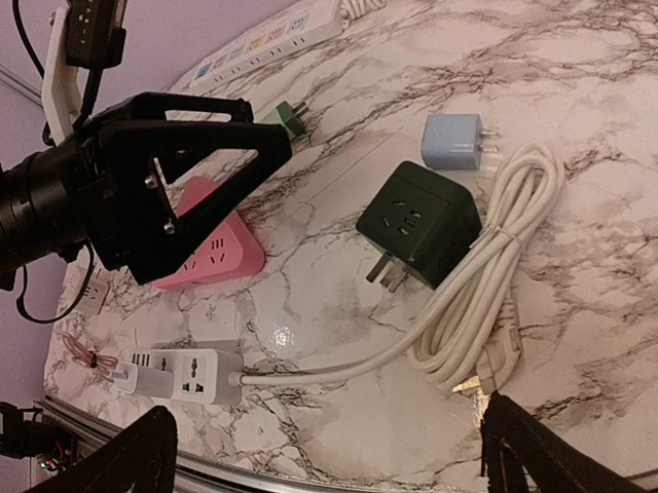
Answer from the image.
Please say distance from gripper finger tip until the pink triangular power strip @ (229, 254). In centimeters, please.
24.0 cm

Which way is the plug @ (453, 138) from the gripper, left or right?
right

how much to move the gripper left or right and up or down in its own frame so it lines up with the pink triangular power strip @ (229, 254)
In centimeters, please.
8.2 cm to the left, 5.7 cm down

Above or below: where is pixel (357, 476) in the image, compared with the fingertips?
below

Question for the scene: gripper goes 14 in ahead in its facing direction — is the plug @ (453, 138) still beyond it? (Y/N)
N

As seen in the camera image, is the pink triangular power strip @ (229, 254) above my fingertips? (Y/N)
Y

